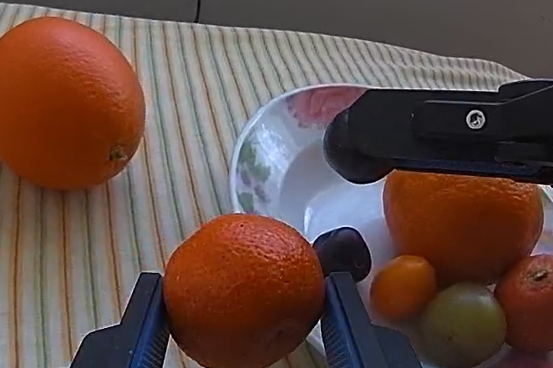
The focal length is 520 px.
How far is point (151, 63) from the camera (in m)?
0.28
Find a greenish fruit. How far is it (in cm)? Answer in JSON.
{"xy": [463, 323], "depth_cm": 16.2}
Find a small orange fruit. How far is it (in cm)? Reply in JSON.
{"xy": [404, 287], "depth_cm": 17.7}
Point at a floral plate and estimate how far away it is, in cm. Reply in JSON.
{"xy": [269, 148], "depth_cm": 21.3}
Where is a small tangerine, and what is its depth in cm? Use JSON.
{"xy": [244, 291], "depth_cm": 10.3}
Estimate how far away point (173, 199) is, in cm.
21.5
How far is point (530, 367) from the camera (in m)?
0.16
